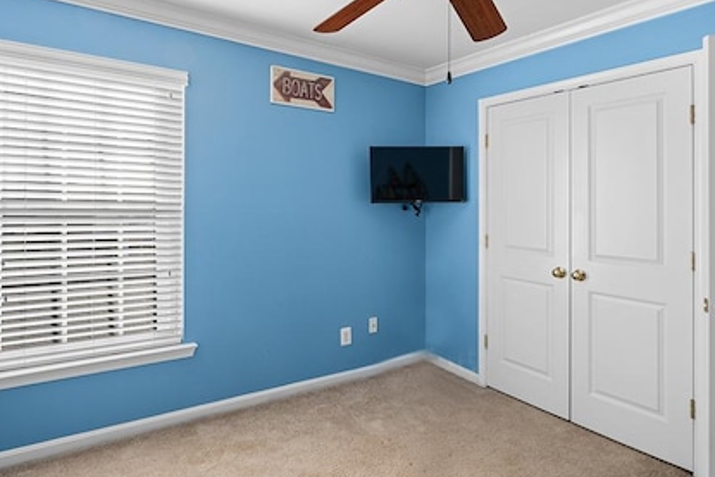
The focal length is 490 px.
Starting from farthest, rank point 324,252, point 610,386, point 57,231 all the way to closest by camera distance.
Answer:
point 324,252, point 610,386, point 57,231

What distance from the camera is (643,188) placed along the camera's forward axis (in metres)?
2.77

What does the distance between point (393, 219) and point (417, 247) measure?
1.17ft

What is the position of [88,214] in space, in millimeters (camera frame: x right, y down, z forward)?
(-1428, -135, 2549)

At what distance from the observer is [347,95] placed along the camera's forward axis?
142 inches

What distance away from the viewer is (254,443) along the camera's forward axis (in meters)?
2.79

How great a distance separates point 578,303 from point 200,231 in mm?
2367

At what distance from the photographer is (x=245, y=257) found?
318 cm

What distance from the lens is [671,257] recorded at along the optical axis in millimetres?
2701

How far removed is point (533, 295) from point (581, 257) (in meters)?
0.46

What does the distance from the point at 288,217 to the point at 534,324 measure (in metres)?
1.81

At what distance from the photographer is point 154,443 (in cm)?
274

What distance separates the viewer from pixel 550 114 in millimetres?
3178

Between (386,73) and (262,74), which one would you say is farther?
(386,73)

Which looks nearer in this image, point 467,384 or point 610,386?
point 610,386

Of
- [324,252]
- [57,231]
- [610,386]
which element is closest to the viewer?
[57,231]

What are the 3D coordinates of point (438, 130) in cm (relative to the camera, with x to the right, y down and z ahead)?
(66, -91, 401)

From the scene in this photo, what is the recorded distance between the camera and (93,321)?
263cm

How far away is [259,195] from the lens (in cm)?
321

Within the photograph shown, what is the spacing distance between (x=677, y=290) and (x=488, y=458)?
4.36 ft

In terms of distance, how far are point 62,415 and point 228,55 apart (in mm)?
2227

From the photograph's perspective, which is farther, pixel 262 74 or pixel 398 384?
pixel 398 384

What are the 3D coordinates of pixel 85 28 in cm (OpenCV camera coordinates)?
(-145, -112, 247)
